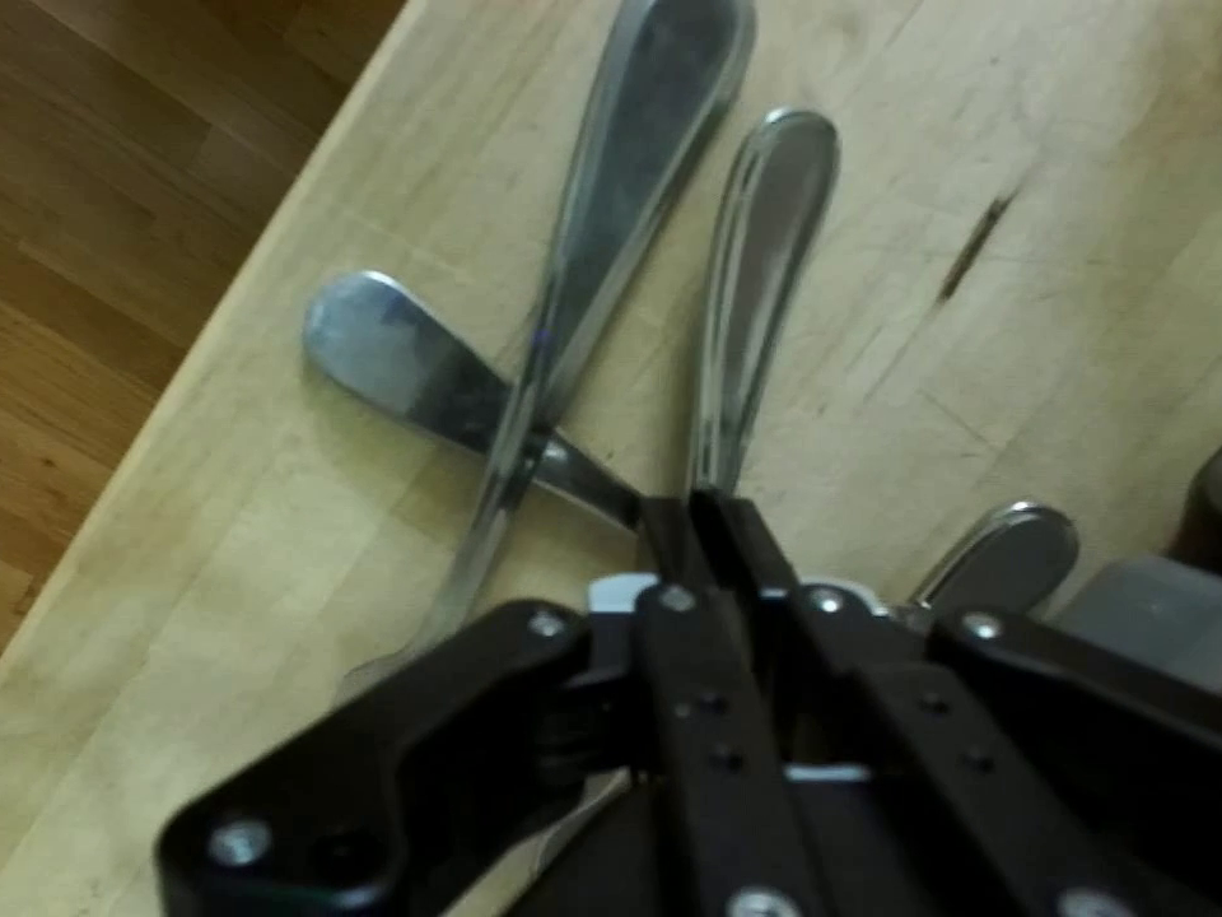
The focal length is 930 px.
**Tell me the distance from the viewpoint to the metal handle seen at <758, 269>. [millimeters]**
Approx. 159 millimeters.

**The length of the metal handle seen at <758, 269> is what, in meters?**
Approx. 0.064 meters.

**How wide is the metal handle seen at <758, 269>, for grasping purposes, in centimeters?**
Approx. 1.5 centimeters.

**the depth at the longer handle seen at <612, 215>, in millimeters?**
Approx. 155 millimeters.

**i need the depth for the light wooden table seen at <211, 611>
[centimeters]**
Approx. 17.8 centimeters.

